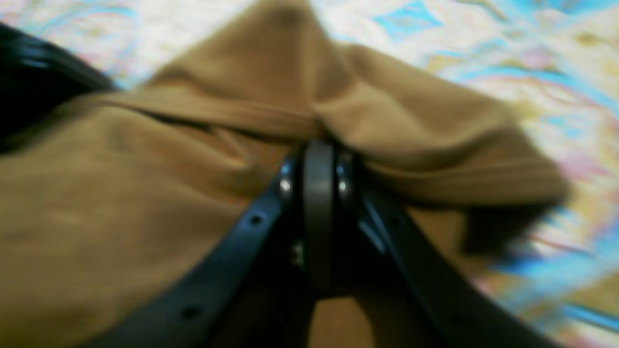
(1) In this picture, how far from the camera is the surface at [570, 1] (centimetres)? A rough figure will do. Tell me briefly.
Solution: 15 cm, roughly.
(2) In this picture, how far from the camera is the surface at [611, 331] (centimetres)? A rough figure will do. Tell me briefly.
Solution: 8 cm, roughly.
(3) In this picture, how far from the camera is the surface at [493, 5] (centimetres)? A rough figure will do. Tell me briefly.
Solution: 15 cm, roughly.
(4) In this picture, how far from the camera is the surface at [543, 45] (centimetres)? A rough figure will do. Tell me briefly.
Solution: 14 cm, roughly.
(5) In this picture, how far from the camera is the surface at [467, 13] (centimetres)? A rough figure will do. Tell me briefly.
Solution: 15 cm, roughly.
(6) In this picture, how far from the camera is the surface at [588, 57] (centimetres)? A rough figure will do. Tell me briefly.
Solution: 13 cm, roughly.
